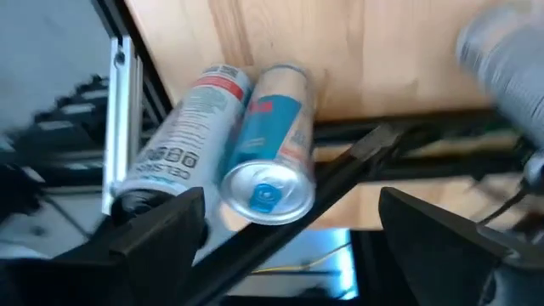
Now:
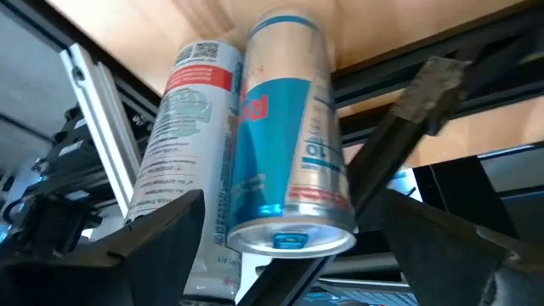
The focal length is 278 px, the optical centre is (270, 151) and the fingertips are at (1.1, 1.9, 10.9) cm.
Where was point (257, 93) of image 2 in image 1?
[265, 99]
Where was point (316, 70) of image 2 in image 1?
[306, 102]
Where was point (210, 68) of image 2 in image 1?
[230, 82]
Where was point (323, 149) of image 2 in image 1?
[304, 139]
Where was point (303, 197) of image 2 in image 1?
[289, 155]
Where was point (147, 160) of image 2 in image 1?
[170, 121]
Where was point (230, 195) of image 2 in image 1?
[232, 154]
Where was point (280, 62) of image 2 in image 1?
[283, 88]
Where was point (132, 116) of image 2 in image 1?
[144, 112]
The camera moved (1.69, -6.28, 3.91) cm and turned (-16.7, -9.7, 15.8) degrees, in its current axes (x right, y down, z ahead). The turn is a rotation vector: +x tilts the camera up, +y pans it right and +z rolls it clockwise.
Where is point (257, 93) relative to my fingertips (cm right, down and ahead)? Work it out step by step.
In image 1: (265, 99)
Lens distortion: small
Corrected for the turn = (265, 99) rotated by (16.7, 9.7, -15.8) degrees = (286, 5)
Shift in y = 5 - 93 = -88 px
Pixels from centre = 5 - 151 = -146 px
Depth = (focal length * move down - pixels from centre * move ahead) / shift = (278 * (-6.28) - (-146) * 3.91) / (-88) = (-1745.84 - (-570.86)) / (-88) = -1174.98 / (-88) = 13.4 cm
Right of the camera = (x - centre x) * depth / focal length = (257 - 270) * 13.4 / 278 = -0.6 cm
Down from the camera = (y - centre y) * depth / focal length = (93 - 151) * 13.4 / 278 = -2.8 cm
Offset = (right, down, depth) - fingertips = (-0.6, -2.8, 13.4) - (1.1, 1.9, 10.9) = (-1.7, -4.7, 2.5) cm
Between the fingers? no
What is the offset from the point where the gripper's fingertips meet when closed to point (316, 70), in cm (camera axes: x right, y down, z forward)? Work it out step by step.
In image 1: (306, 102)
Lens distortion: small
Corrected for the turn = (306, 102) rotated by (16.7, 9.7, -15.8) degrees = (332, -8)
Shift in y = -8 - 70 = -78 px
Pixels from centre = -8 - 151 = -159 px
Depth = (focal length * move down - pixels from centre * move ahead) / shift = (278 * (-6.28) - (-159) * 3.91) / (-78) = (-1745.84 - (-621.69)) / (-78) = -1124.15 / (-78) = 14.4 cm
Right of the camera = (x - centre x) * depth / focal length = (316 - 270) * 14.4 / 278 = 2.4 cm
Down from the camera = (y - centre y) * depth / focal length = (70 - 151) * 14.4 / 278 = -4.2 cm
Offset = (right, down, depth) - fingertips = (2.4, -4.2, 14.4) - (1.1, 1.9, 10.9) = (1.3, -6.1, 3.5) cm
Between the fingers? no
